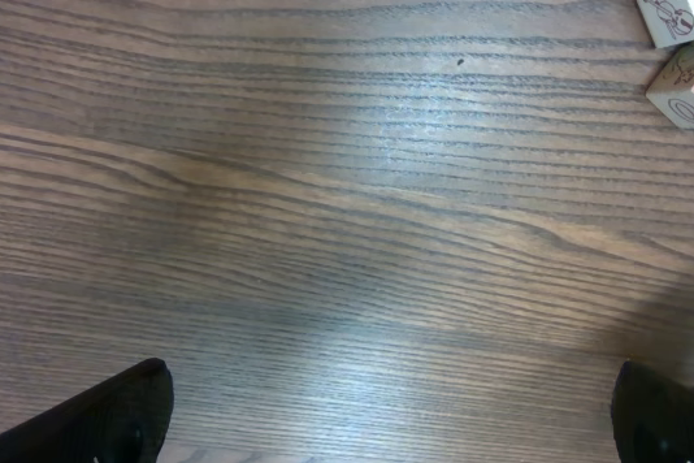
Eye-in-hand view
Distance from the claw tips to the block at column 680, row 20 is estimated at twenty-one centimetres.
